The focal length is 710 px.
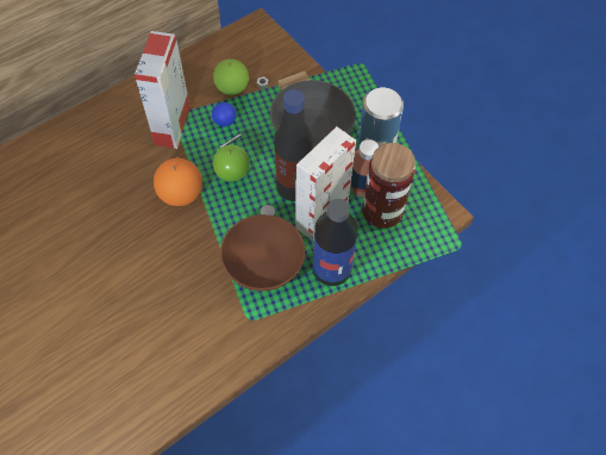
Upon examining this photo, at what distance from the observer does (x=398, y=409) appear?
71.99 inches

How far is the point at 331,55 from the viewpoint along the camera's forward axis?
2.42 metres

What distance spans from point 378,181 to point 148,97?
0.39 metres

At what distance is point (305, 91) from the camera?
1.28 metres

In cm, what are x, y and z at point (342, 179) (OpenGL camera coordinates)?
(6.0, 7.4, -109.0)

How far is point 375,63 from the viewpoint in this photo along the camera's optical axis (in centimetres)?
240.1

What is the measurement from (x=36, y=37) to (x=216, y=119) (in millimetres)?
414

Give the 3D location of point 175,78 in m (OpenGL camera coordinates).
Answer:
(-0.207, 0.243, -1.172)

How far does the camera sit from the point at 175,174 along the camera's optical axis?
3.728 feet

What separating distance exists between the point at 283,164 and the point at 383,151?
0.520ft

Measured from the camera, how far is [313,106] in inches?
50.80

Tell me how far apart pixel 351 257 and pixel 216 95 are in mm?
439

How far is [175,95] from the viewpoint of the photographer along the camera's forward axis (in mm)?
1188

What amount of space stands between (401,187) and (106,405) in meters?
0.53

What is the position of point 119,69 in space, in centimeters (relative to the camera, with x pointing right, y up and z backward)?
(-39.9, 34.3, -157.1)

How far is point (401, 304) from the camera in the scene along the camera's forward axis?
1972 millimetres

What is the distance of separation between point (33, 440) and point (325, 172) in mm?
554

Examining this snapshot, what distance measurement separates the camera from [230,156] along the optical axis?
1.17 meters
